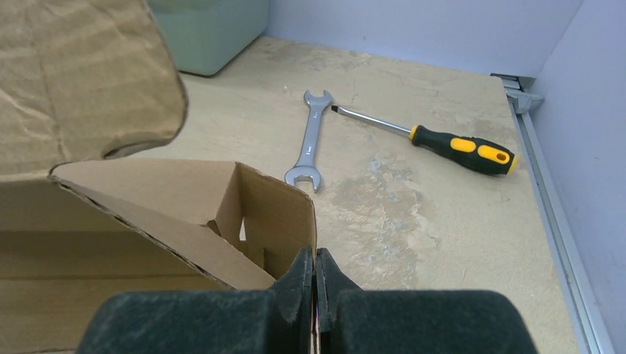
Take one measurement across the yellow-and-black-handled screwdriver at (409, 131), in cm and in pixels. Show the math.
Real span ~ 20.1 cm
Endpoints: (332, 106), (514, 166)
Apparent span = sqrt((514 - 332)**2 + (166 - 106)**2) = 192 px
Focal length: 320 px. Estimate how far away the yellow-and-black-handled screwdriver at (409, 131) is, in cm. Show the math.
Depth = focal length * real span / apparent span = 320 * 20.1 / 192 = 33.5 cm
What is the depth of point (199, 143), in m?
0.327
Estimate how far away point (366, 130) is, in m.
0.361
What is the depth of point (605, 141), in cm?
30.6
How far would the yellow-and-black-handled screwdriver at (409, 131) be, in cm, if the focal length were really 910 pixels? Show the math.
Depth = focal length * real span / apparent span = 910 * 20.1 / 192 = 95.3 cm
